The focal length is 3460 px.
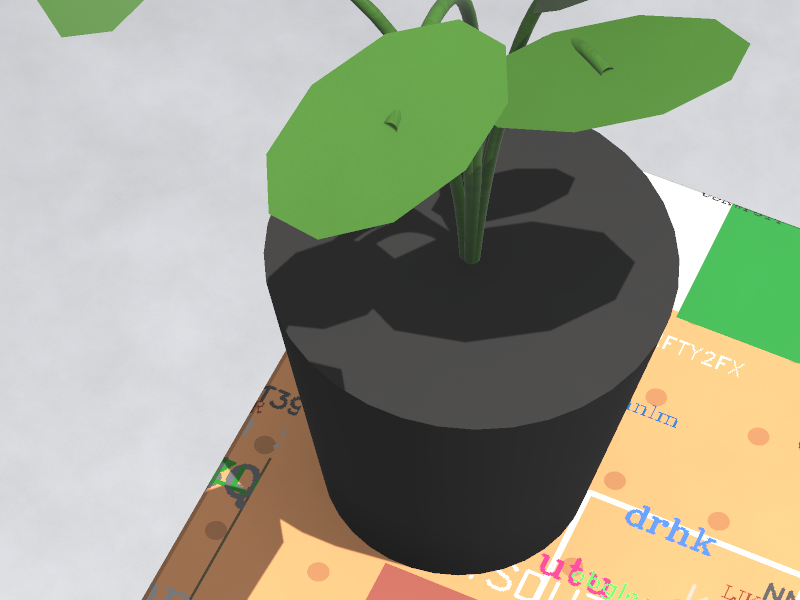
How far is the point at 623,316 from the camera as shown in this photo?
3.531 ft

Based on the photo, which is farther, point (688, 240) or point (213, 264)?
point (213, 264)

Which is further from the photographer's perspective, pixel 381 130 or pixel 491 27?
pixel 491 27

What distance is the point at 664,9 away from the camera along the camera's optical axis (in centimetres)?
217.0

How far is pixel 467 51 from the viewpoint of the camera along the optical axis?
85.0 centimetres

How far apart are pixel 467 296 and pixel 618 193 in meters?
0.06

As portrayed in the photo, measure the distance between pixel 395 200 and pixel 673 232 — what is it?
27.3 cm

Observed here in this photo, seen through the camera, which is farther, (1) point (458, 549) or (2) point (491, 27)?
(2) point (491, 27)

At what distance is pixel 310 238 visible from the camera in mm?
1090

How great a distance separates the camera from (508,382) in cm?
106.0

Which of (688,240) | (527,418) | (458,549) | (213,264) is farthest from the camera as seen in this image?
(213,264)

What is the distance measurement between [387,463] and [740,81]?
108.7 cm

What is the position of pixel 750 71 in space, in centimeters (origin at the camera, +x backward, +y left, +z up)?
(-214.2, -21.7, 14.2)

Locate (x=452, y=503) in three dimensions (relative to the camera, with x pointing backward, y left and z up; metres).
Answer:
(-1.103, -0.017, -0.065)

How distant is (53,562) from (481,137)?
110.7cm

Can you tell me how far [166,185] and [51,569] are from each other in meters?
0.28

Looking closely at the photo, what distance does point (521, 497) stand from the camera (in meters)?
1.10

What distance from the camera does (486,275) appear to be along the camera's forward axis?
1.08 m

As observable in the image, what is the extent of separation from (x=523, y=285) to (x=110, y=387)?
93.3cm

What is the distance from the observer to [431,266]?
1085 millimetres

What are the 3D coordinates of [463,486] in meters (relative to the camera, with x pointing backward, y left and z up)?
(-1.090, -0.020, -0.059)

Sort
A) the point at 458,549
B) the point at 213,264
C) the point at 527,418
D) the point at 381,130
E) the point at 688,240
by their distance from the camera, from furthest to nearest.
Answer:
the point at 213,264 → the point at 688,240 → the point at 458,549 → the point at 527,418 → the point at 381,130

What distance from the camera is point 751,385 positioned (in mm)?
1206
